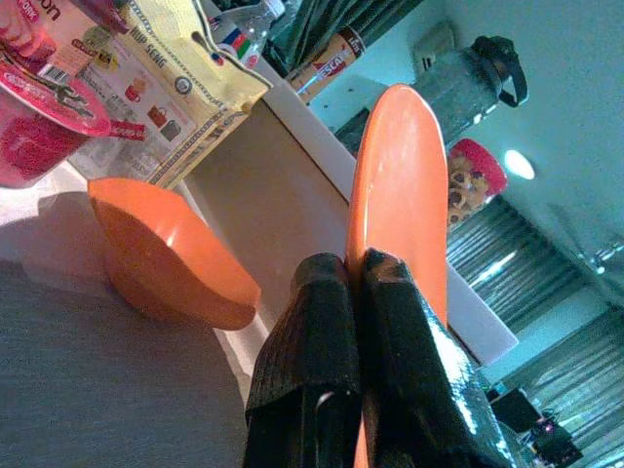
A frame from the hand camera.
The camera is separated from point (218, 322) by 363 mm.
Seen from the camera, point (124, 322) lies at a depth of 322 mm.
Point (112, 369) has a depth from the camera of 278 mm.
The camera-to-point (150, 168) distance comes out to 429 mm.
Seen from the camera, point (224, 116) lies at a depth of 415 mm.
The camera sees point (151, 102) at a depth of 401 mm.
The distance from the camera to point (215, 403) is 348 mm.
